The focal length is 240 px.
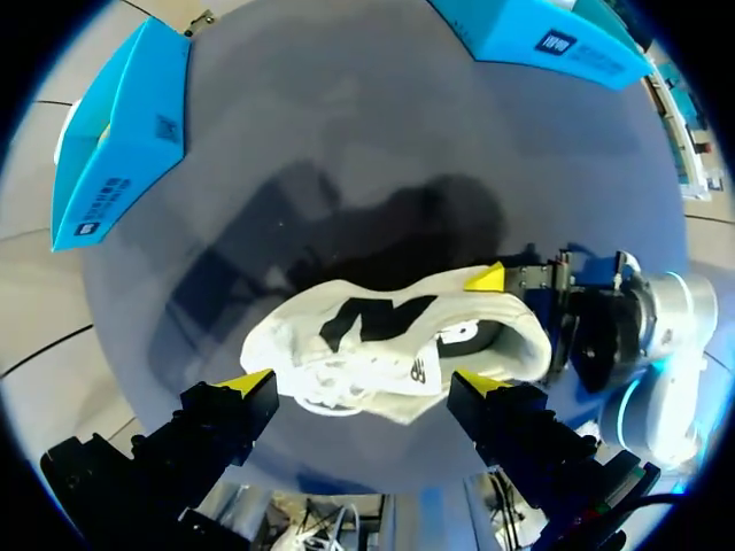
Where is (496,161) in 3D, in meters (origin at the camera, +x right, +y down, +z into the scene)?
(0.144, -0.132, 0.215)

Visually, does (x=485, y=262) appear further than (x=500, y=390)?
Yes

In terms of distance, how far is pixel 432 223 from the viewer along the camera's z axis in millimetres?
235

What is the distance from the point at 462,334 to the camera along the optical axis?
8.19 inches

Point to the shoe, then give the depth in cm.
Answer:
[389, 344], 15.8 cm

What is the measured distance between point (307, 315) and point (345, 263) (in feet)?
0.227

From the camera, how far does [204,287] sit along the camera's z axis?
0.887ft

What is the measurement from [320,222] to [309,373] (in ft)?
0.488

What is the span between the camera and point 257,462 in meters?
0.338

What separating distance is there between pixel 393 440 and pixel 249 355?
0.761 feet

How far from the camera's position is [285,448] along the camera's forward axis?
31.8 centimetres

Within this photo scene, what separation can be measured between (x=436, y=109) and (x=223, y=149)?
25.8 centimetres

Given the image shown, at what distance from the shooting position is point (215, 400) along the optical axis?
0.200ft

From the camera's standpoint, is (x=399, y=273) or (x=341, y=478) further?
(x=341, y=478)

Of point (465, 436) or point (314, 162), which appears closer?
point (314, 162)

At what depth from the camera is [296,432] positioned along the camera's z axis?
305mm

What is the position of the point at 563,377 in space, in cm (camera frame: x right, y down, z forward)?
(30.1, 14.6, 25.6)

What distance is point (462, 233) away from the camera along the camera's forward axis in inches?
9.25
